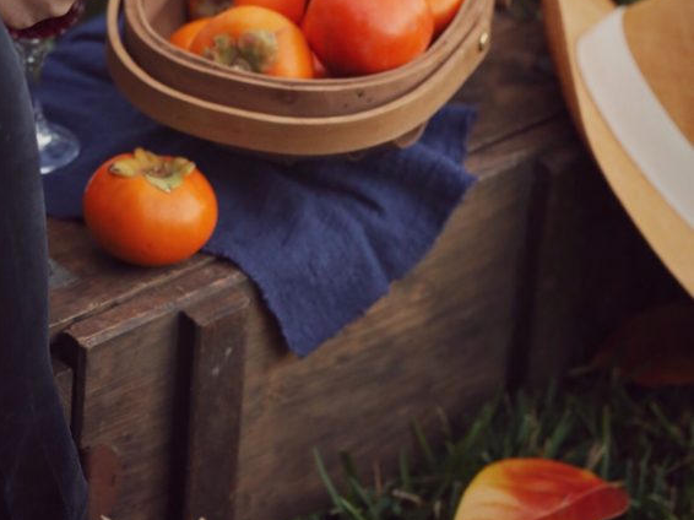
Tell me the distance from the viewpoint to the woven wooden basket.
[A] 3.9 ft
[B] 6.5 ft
[A]
